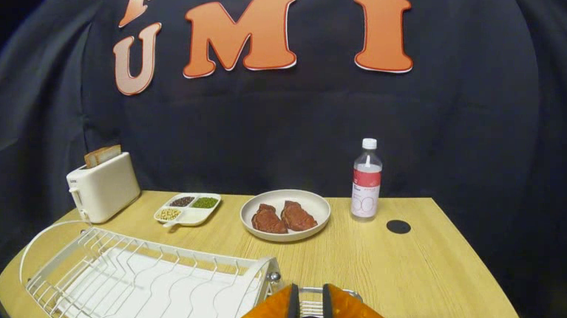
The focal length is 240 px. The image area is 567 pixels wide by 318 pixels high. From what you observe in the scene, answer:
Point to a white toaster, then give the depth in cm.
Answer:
[103,188], 49.3 cm

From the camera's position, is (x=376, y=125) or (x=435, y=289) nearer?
(x=435, y=289)

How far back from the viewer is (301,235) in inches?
16.26

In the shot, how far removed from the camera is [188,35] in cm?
61.7

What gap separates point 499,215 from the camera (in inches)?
21.00

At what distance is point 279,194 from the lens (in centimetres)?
58.1

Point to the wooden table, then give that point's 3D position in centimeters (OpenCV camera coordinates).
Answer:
[435, 282], at (22.0, 20.3, 25.7)

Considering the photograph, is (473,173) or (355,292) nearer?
(355,292)

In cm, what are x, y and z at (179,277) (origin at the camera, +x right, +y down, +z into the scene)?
(-16.6, 20.0, 30.3)

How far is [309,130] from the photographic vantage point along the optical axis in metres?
0.620

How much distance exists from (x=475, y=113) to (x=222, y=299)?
0.738 meters

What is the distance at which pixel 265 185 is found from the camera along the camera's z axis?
696 millimetres

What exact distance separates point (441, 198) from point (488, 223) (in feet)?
0.775

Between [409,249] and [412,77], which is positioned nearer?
[409,249]

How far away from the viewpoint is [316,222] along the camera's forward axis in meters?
0.457

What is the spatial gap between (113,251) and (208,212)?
0.243 m

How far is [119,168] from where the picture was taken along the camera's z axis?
1.838ft

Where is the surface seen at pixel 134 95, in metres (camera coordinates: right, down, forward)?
(-0.539, -0.279, 0.725)

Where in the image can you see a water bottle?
[366, 181]

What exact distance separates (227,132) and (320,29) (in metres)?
0.412

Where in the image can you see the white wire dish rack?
[146, 290]

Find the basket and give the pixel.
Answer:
[310,309]
